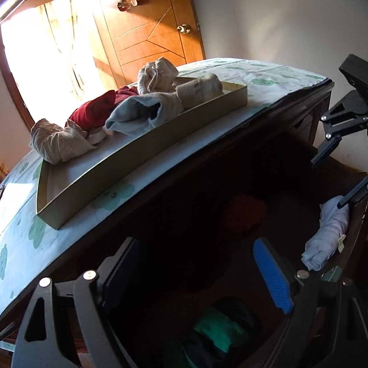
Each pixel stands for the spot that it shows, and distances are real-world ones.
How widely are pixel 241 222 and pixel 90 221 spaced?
198 millimetres

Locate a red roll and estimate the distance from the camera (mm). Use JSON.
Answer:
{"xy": [243, 215], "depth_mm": 241}

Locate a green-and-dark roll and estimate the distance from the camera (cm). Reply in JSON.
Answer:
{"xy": [218, 331], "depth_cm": 13.1}

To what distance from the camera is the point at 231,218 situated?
247 millimetres

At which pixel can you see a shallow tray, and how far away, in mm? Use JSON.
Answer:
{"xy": [144, 158], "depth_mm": 164}

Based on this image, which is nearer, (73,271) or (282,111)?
(73,271)

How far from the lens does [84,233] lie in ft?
0.400

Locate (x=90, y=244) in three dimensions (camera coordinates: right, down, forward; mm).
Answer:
(-79, 48, 123)

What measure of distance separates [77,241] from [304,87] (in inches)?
16.69

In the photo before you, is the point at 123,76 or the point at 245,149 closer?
the point at 245,149

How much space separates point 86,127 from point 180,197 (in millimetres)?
170

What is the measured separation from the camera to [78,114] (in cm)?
21.3

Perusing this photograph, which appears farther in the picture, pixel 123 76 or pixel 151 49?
pixel 123 76

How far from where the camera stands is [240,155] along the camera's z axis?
0.196 meters

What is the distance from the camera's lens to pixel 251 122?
7.23 inches

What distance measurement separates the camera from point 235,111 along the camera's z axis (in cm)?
20.3

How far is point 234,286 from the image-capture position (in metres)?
0.191

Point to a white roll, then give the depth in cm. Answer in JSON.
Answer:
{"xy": [325, 235], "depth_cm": 16.1}

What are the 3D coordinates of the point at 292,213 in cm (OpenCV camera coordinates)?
(17.7, 4.7, 24.0)

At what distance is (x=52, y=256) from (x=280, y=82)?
1.481 feet

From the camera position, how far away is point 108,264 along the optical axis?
7.4 centimetres
